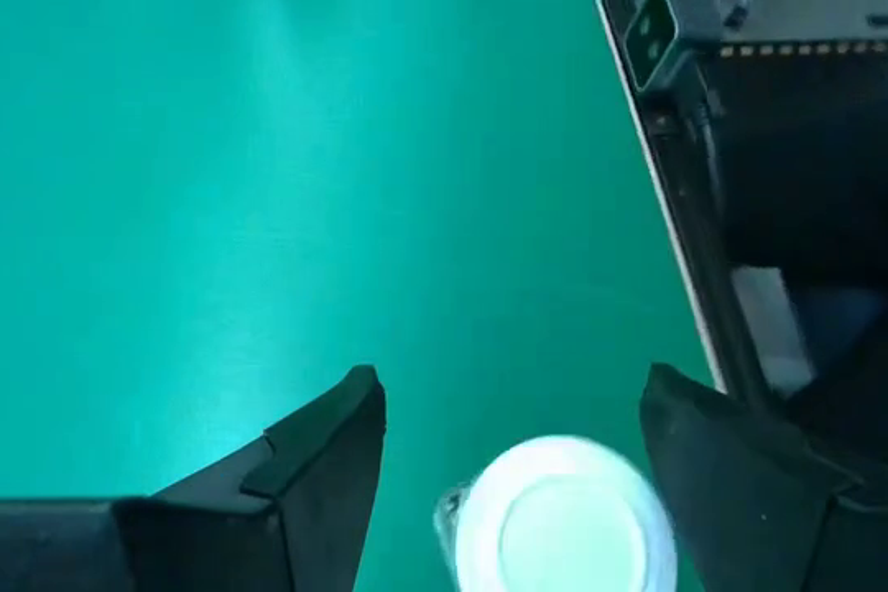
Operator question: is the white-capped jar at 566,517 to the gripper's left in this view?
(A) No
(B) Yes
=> A
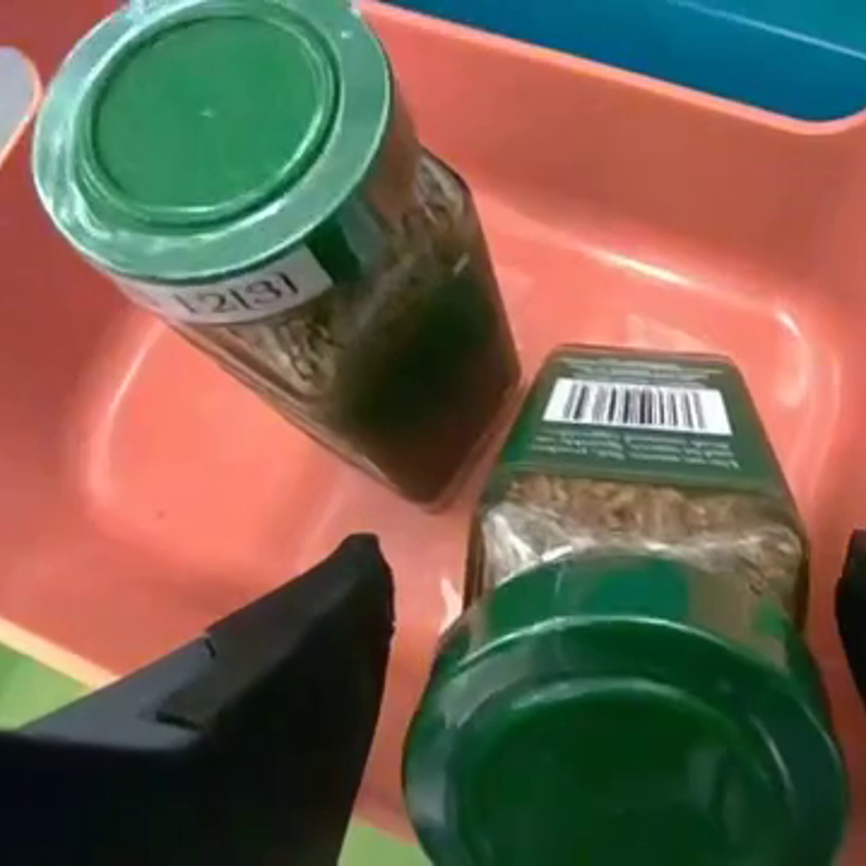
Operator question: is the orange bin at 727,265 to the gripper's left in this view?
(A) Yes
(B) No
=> B
